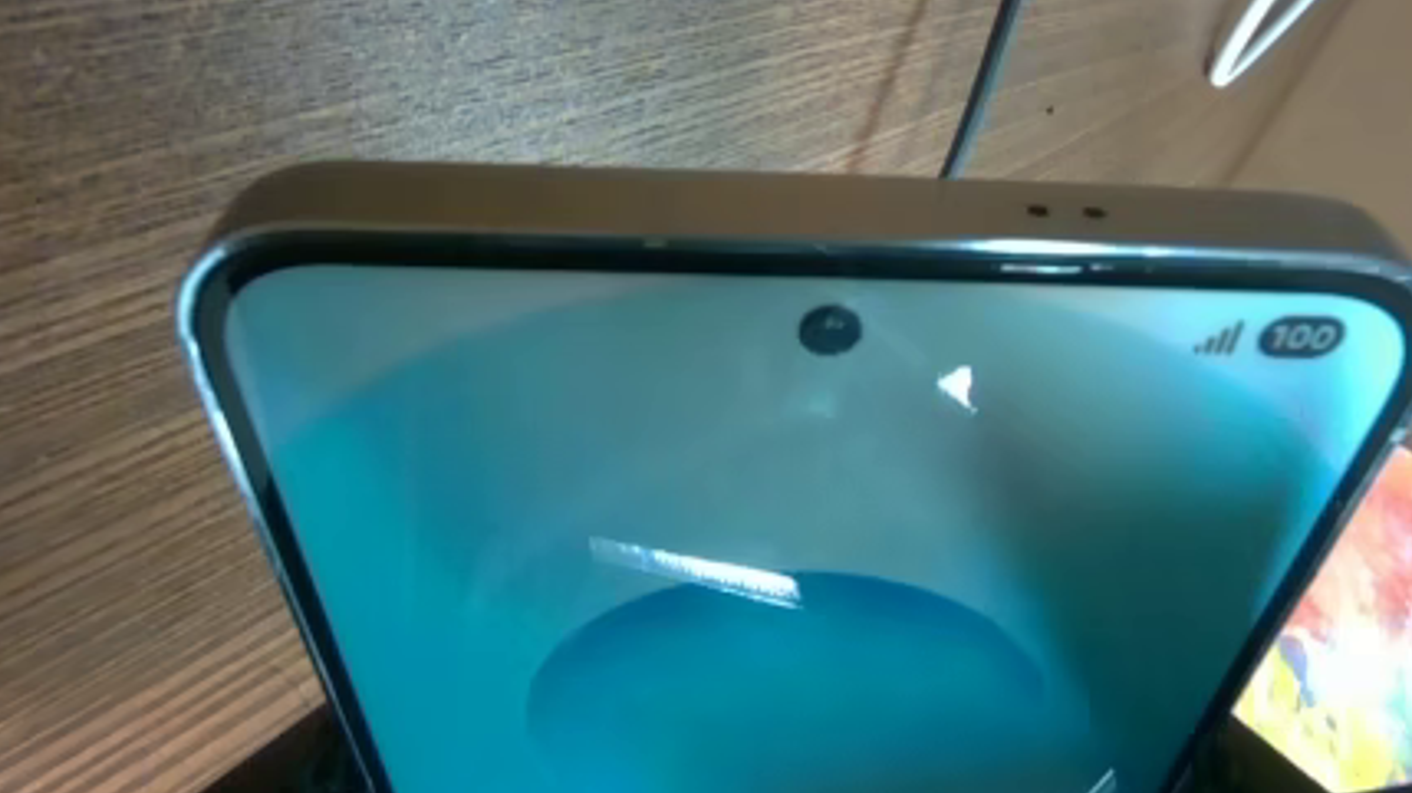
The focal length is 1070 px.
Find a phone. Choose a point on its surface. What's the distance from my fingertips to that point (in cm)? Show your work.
Where the fingertips would meet: at (765, 758), depth ≈ 9.5 cm
Phone: at (798, 491), depth ≈ 6.7 cm
Forward = object depth - fingertip depth = 6.7 - 9.5 = -2.8 cm
Right of the fingertips ≈ 0.2 cm
Down from the fingertips ≈ -2.7 cm
Straight-line distance = √(forward² + right² + down²) = √((-2.8)² + 0.2² + (-2.7)²) = 3.9 cm
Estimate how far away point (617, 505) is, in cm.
6.7
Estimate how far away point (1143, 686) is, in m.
0.080
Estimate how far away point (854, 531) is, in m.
0.069
